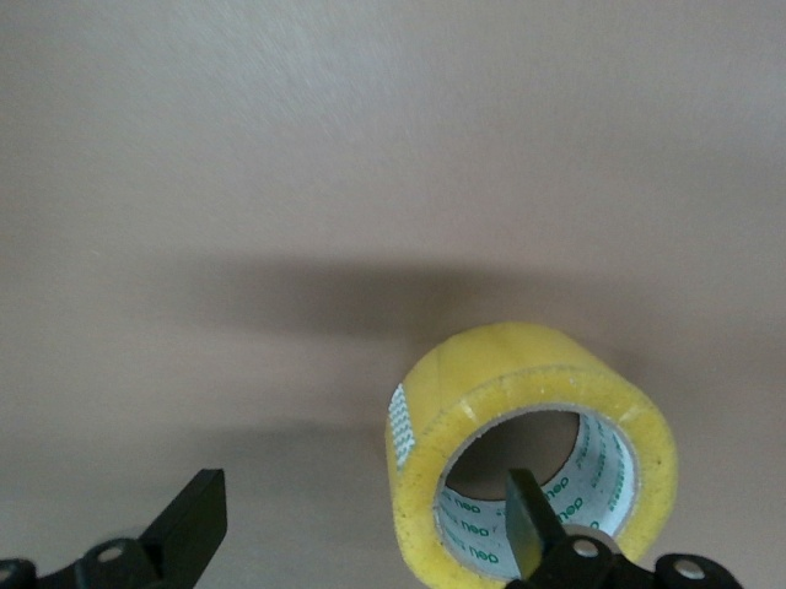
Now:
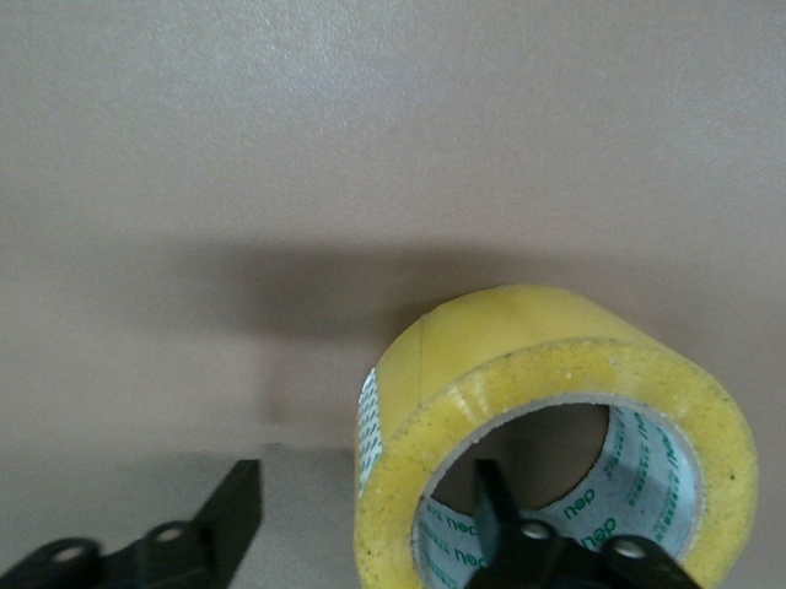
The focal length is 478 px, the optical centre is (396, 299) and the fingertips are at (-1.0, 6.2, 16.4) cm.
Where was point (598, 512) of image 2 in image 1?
[570, 493]
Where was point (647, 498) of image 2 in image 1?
[605, 481]
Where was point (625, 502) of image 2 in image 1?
[590, 485]
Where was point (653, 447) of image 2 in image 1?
[608, 443]
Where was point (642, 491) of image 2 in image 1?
[601, 476]
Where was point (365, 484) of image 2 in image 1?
[402, 466]
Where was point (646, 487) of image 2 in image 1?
[604, 473]
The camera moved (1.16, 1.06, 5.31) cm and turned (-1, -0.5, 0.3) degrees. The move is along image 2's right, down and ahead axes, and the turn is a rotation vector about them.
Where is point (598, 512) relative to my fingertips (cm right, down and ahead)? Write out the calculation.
Match in image 1: (570, 493)
Lens distortion: small
With the camera's turn undone = (570, 493) rotated by (1, 0.5, -0.3) degrees = (575, 483)
Disparity in y = 483 - 512 = -29 px
Pixels from centre = 483 - 299 = 184 px
Depth = (focal length * move down - pixels from centre * move ahead) / disparity = (478 * 1.06 - 184 * 5.31) / (-29) = (506.68 - 977.04) / (-29) = -470.36 / (-29) = 16.2 cm
Right of the camera = (x - centre x) * depth / focal length = (598 - 396) * 16.2 / 478 = 6.8 cm
Down from the camera = (y - centre y) * depth / focal length = (512 - 299) * 16.2 / 478 = 7.2 cm
From the fingertips = (right, down, depth) - fingertips = (6.8, 7.2, 16.2) - (-1.0, 6.2, 16.4) = (7.8, 1.0, -0.2) cm
Is that point where the fingertips would close? no
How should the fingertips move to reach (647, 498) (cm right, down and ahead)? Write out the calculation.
Match in image 1: (605, 481)
Lens distortion: small
With the camera's turn undone = (605, 481) rotated by (1, 0.5, -0.3) degrees = (610, 471)
Disparity in x = 610 - 647 = -37 px
Pixels from centre = 610 - 396 = 214 px
Depth = (focal length * move right - pixels from centre * move ahead) / disparity = (478 * 1.16 - 214 * 5.31) / (-37) = (554.48 - 1136.34) / (-37) = -581.86 / (-37) = 15.7 cm
Right of the camera ~ 8.3 cm
Down from the camera ~ 6.7 cm
From the fingertips = (right, down, depth) - fingertips = (8.3, 6.7, 15.7) - (-1.0, 6.2, 16.4) = (9.3, 0.5, -0.7) cm
Is that point where the fingertips would close? no
